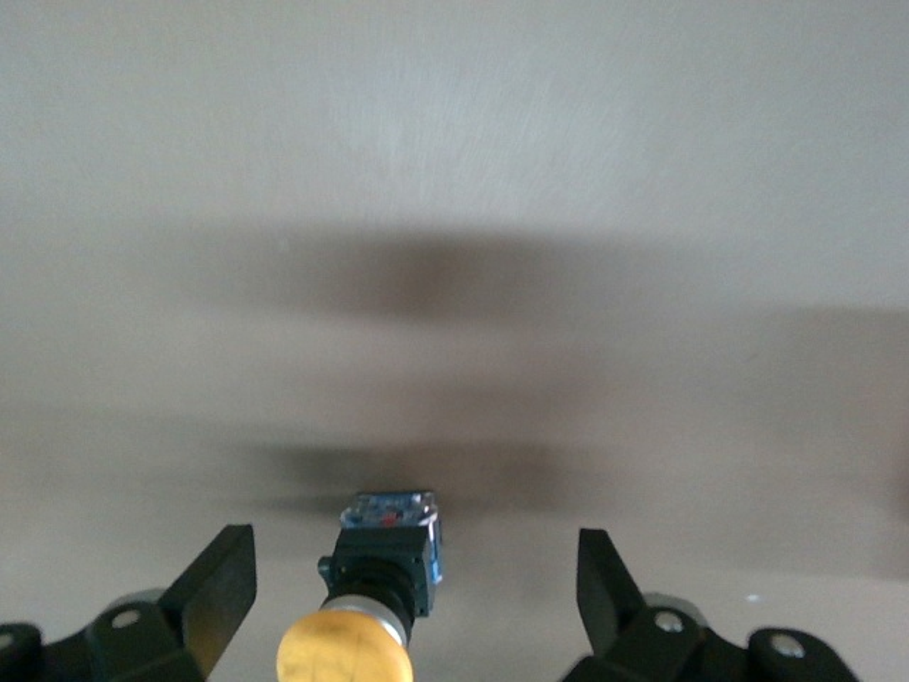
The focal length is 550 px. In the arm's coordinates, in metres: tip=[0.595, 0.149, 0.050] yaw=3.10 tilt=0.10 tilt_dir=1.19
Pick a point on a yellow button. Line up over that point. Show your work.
Yellow button: at (374, 604)
Where the gripper would land: (434, 464)
Gap right in the image ≈ -0.013 m
Gap up in the image ≈ -0.014 m
Image right, in the arm's axes = (cos(yaw), sin(yaw)) = (cos(3.10), sin(3.10)) = (-0.999, 0.042)
Image up, in the arm's axes = (-sin(yaw), cos(yaw)) = (-0.042, -0.999)
Move = gap right · image right + gap up · image up = -0.013 · (-0.999, 0.042) + (-0.014) · (-0.042, -0.999) = (0.014, 0.013) m
New position = tip + move = (0.595, 0.149) + (0.014, 0.013) = (0.609, 0.162) m
Length of the move = √(0.014² + 0.013²) = 0.019 m
Lined up before moving (within 0.02 m)? 0.019 < 0.02, so yes
